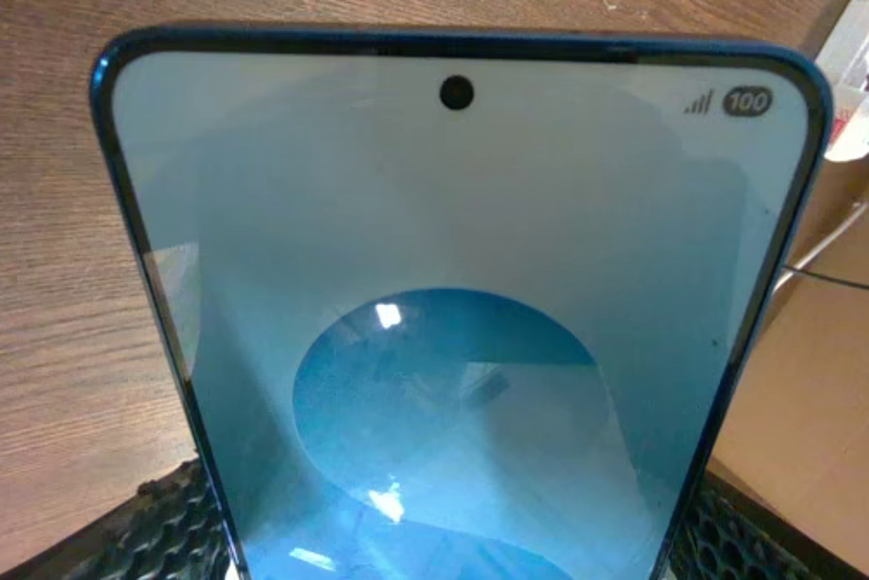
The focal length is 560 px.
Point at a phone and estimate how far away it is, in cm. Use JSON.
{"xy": [463, 219], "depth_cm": 6.0}
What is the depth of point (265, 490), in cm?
8.0
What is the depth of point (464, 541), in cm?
8.5
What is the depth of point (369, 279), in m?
0.06
